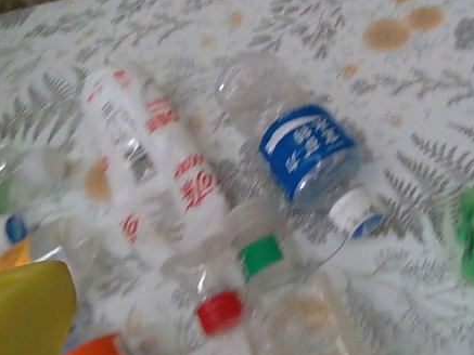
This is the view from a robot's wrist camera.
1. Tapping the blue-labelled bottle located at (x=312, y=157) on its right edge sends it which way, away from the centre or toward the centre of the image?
toward the centre
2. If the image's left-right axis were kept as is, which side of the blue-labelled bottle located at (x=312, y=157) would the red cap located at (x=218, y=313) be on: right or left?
left
